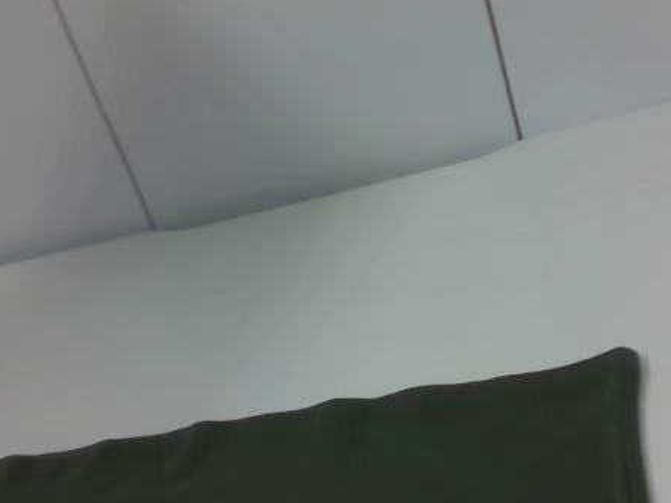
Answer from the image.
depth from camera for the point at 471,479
The depth is 42.1 cm.
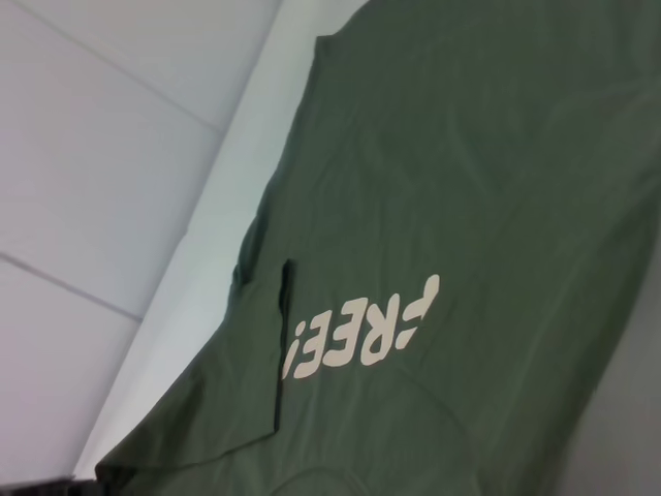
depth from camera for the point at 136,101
The depth is 107.5 cm.
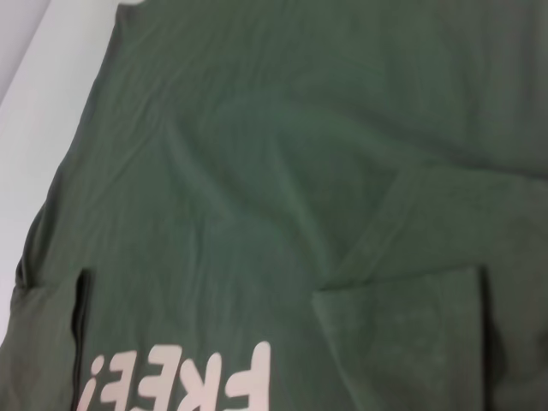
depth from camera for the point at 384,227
The depth is 27.2 cm.
